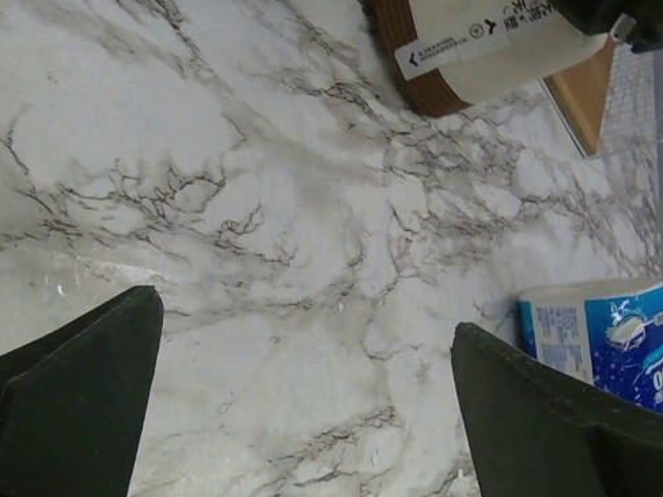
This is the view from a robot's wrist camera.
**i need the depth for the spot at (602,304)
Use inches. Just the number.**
15.0

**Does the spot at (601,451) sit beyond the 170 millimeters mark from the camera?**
No

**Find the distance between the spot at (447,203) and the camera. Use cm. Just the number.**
39.9

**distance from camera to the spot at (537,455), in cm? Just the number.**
8.9

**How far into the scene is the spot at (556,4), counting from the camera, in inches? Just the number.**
10.5

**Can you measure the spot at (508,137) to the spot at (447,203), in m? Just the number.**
0.123

